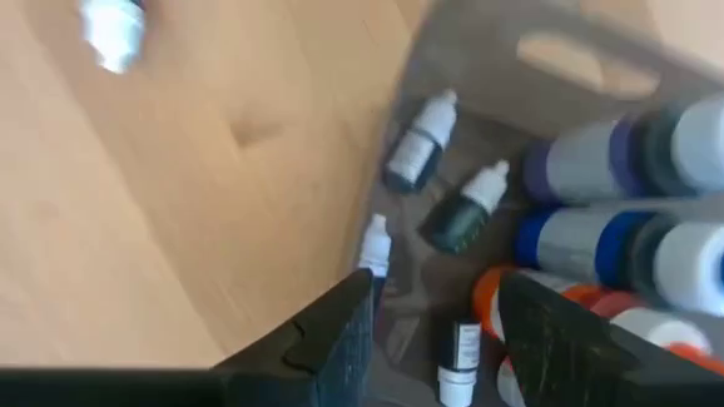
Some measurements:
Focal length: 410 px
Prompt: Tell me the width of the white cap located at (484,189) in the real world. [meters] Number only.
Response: 0.015

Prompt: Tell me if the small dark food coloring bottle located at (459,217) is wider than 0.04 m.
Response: No

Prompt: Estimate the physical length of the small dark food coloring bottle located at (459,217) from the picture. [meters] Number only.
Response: 0.051

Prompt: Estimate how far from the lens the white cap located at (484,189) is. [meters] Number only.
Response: 0.187

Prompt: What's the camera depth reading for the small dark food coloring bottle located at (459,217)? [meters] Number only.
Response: 0.184

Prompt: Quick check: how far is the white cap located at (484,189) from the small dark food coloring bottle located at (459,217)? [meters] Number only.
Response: 0.017

